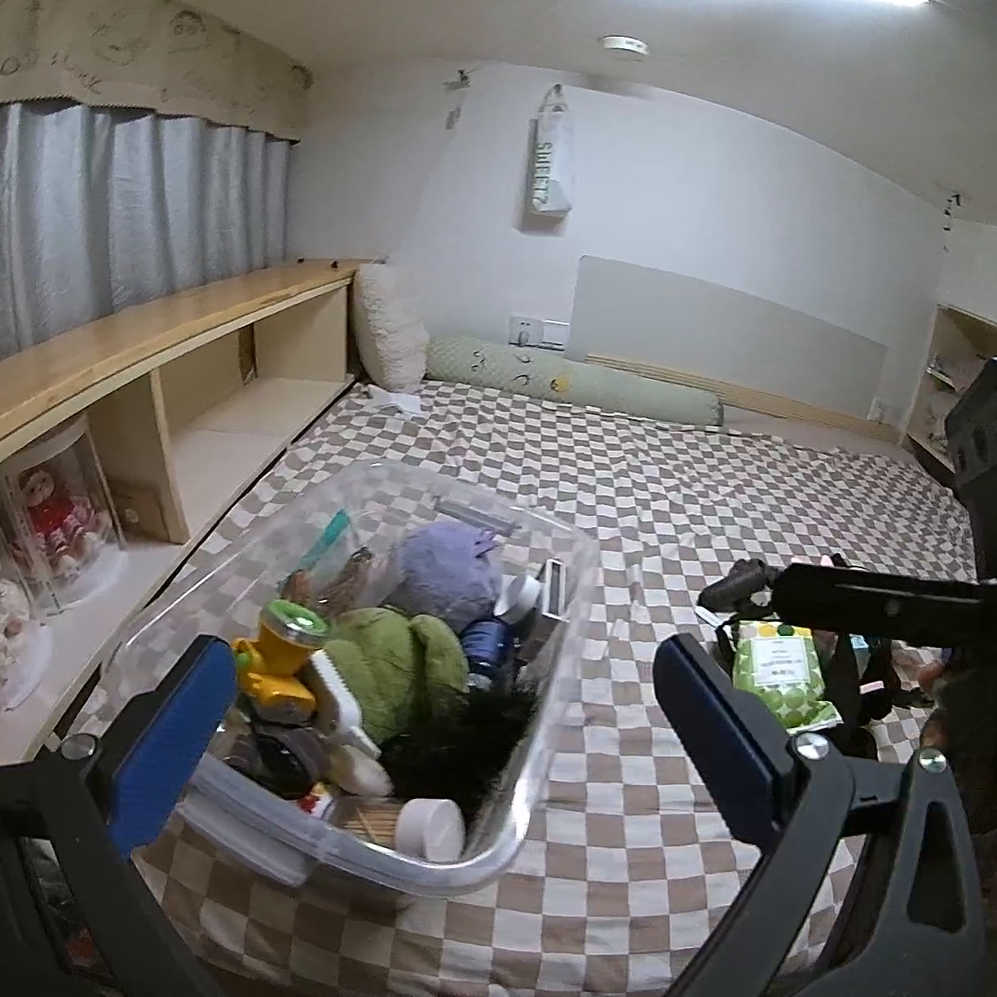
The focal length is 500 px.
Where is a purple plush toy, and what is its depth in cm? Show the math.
Location: (447, 571)
Edge pixels: (395, 561), (499, 589)
Size in the image = sqrt((499 - 395)^2 + (589 - 561)^2) = 108 px
Actual size ≈ 9.6 cm
Depth = focal length * actual size / size in the image = 500 * 9.6 / 108 = 44.4 cm
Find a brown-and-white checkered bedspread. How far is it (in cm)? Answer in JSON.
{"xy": [628, 866], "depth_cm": 33.9}
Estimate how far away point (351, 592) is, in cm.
40.0
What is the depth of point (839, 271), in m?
1.10
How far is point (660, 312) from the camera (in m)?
1.32
